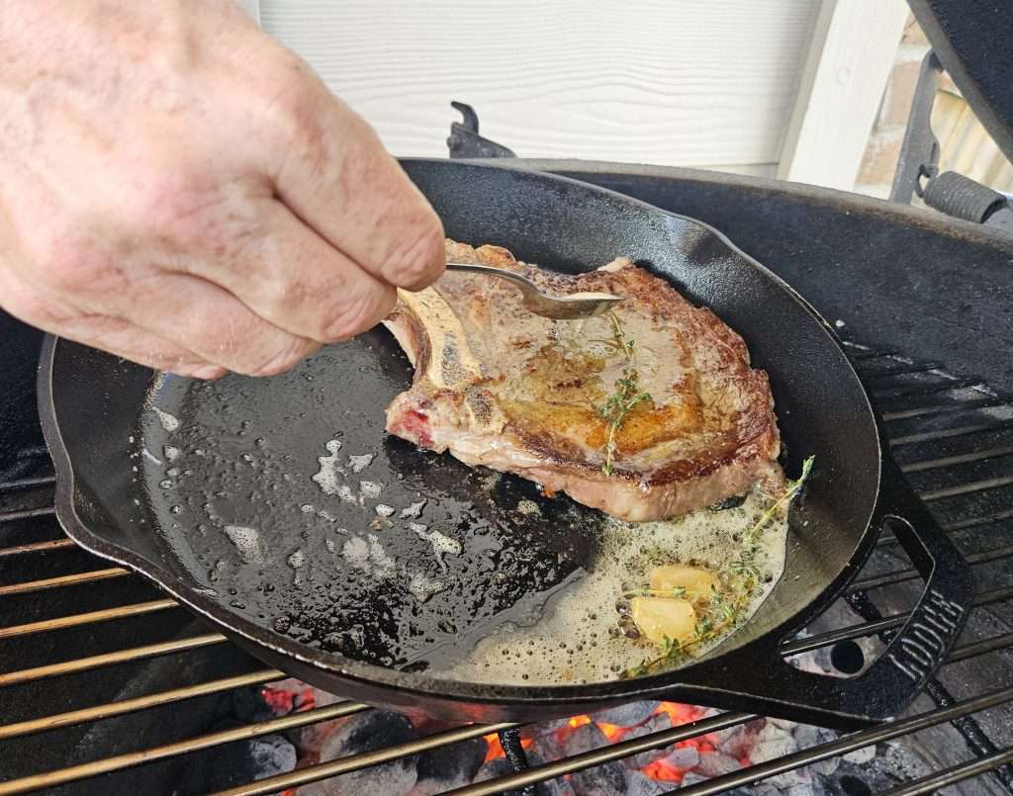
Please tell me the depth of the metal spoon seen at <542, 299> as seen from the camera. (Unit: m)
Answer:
0.439 meters
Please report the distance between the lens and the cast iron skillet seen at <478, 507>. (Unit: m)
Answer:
0.403 meters
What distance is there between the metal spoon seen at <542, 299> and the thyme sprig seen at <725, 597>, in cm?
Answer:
13.6 centimeters
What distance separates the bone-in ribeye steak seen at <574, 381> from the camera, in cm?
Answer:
42.6 centimeters
